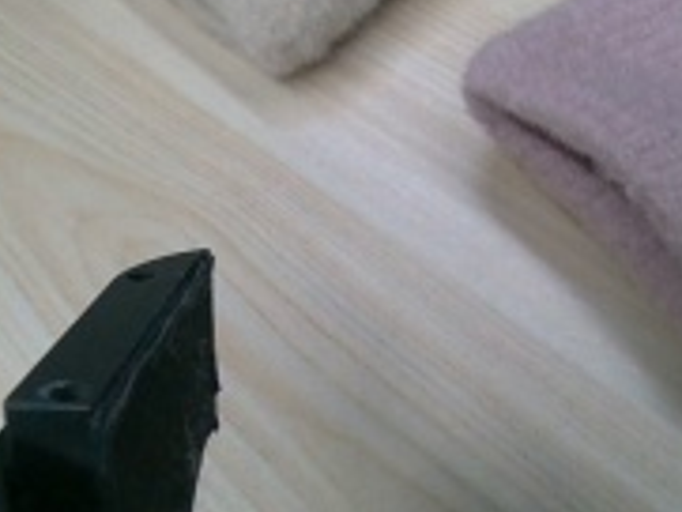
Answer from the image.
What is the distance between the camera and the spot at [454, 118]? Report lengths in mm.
169
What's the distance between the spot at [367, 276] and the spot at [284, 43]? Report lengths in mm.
55
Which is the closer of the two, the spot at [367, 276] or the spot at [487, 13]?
spot at [367, 276]
